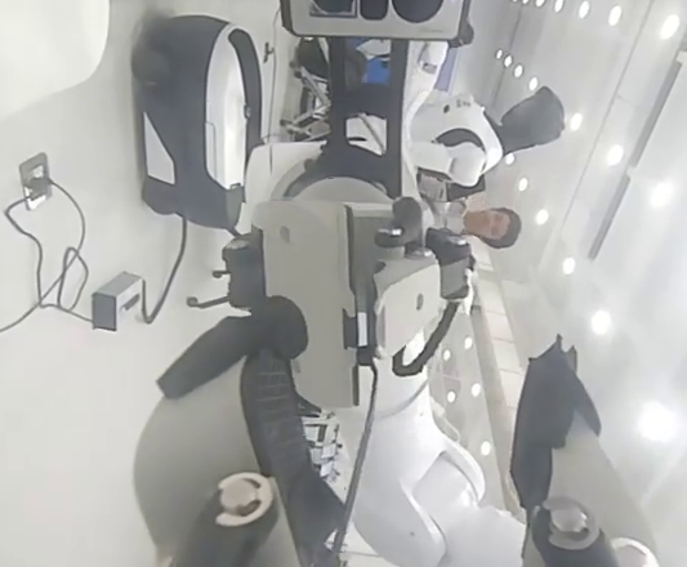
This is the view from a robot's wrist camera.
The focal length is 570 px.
**Depth-wise, which is further back, the surface at <62, 558> or the surface at <250, 3>?**
the surface at <250, 3>

**Could you estimate how far the surface at <380, 173> is from the camera? No need to be exact.**
0.3m

**please estimate depth for the surface at <683, 422>
No need to be exact.**
4.6m

**Could you estimate how far the surface at <606, 239> is from the camera? No need to be exact.**
6.3m

**Find the distance between the surface at <660, 35> and the camera. No need to be exact.**
6.1m

**Between the surface at <683, 422> and the surface at <250, 3>, what's the distance? No need to be exact.**
4.6m

